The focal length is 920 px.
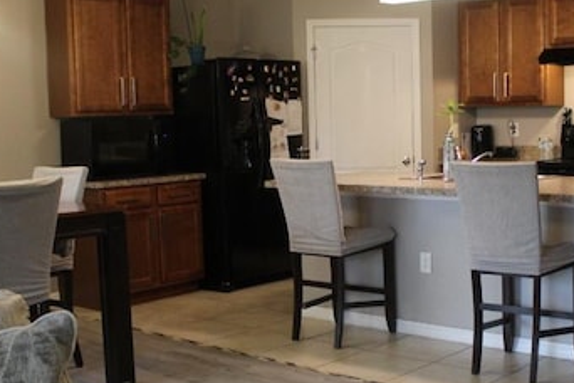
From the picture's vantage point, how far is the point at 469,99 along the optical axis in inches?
301

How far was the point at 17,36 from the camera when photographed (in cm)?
640

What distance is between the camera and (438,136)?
7.58m

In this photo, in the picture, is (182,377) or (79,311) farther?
(79,311)

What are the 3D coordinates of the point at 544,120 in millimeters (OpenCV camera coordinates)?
(2149, -597, 7605)

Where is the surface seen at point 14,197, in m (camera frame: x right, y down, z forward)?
(-1.10, 0.03, 3.83)

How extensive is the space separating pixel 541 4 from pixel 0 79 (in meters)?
4.05

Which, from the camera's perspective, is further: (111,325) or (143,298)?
(143,298)

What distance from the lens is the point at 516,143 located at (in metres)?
7.80

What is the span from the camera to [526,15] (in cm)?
727

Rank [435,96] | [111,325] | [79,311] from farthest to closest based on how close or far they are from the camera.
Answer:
[435,96]
[79,311]
[111,325]

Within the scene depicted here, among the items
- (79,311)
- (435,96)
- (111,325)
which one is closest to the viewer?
(111,325)

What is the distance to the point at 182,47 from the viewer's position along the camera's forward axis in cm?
731

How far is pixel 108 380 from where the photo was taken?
4.47 metres

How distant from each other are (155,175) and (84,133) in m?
0.58

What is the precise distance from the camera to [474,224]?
4333 millimetres

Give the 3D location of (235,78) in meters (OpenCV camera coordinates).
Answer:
(-0.37, -0.81, 6.73)

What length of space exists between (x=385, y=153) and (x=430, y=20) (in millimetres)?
1122

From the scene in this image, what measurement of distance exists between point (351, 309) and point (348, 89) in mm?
2473

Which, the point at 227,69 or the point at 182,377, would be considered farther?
the point at 227,69

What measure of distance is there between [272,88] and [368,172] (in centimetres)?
108

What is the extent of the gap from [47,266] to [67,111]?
2.52m

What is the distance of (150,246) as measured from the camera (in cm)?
654
